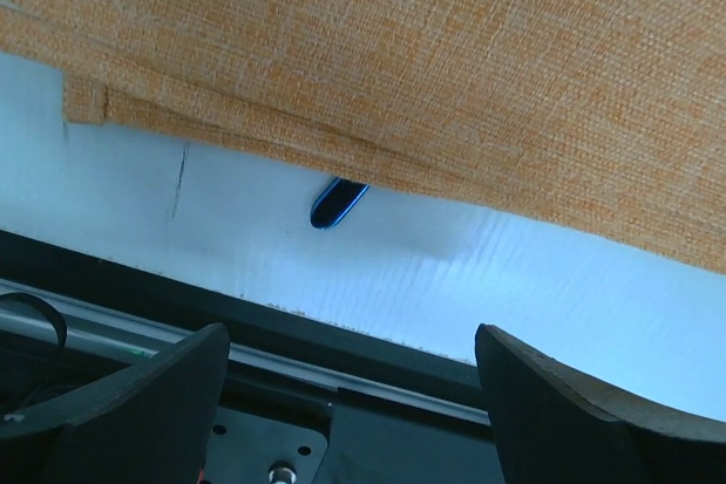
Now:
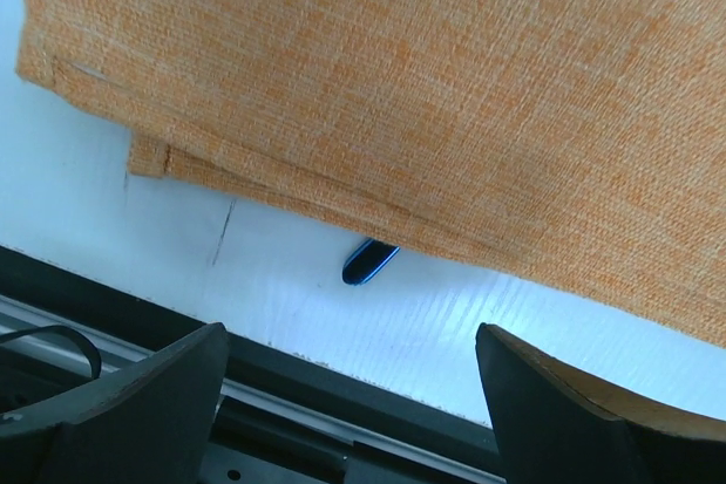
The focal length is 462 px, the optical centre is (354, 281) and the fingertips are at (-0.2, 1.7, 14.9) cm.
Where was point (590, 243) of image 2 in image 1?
[569, 167]
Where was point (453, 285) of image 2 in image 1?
[427, 221]
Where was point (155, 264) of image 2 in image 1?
[111, 220]
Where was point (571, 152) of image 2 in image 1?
[547, 67]
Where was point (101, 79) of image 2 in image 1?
[14, 10]
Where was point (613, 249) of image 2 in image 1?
[593, 172]
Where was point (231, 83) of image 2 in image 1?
[165, 8]
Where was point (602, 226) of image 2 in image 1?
[581, 148]
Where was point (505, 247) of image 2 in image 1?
[479, 177]
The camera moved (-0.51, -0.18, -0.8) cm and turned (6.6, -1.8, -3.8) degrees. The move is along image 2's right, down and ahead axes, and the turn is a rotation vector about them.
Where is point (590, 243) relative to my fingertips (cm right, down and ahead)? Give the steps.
Match in image 1: (569, 167)
Lens distortion: small
With the camera's turn undone = (569, 167) rotated by (-6.6, 1.8, 3.8) degrees = (588, 236)
Parallax in y = 236 - 243 = -7 px, too small to triangulate
Depth by eye ≈ 15.1 cm
Right of the camera = (x - centre x) * depth / focal length = (590 - 354) * 15.1 / 462 = 7.7 cm
Down from the camera = (y - centre y) * depth / focal length = (243 - 281) * 15.1 / 462 = -1.2 cm
From the fingertips = (right, down, depth) - fingertips = (7.7, -1.2, 15.1) - (-0.2, 1.7, 14.9) = (7.9, -2.9, 0.2) cm
If I closed now, would that point be between the fingertips? no
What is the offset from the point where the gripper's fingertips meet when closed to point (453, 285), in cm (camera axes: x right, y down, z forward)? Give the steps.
Match in image 1: (427, 221)
Lens distortion: small
With the camera's turn undone = (427, 221) rotated by (-6.6, 1.8, 3.8) degrees = (443, 280)
Parallax in x = 443 - 453 = -10 px
Pixels from centre = 443 - 354 = 89 px
Depth = (focal length * move right - pixels from centre * move ahead) / parallax = (462 * (-0.51) - 89 * (-0.8)) / (-10) = (-235.62 - (-71.2)) / (-10) = -164.42 / (-10) = 16.4 cm
Right of the camera = (x - centre x) * depth / focal length = (453 - 354) * 16.4 / 462 = 3.5 cm
Down from the camera = (y - centre y) * depth / focal length = (285 - 281) * 16.4 / 462 = 0.1 cm
From the fingertips = (right, down, depth) - fingertips = (3.5, 0.1, 16.4) - (-0.2, 1.7, 14.9) = (3.7, -1.6, 1.5) cm
If I closed now, would that point be between the fingertips? no
